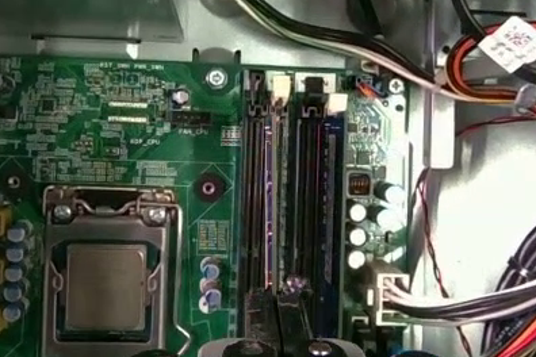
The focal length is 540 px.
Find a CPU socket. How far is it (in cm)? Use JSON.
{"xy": [106, 256], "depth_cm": 20.3}
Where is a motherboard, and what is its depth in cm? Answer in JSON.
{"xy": [31, 222], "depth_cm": 20.7}
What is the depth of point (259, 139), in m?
0.210
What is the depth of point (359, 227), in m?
0.206
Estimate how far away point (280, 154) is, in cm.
20.8
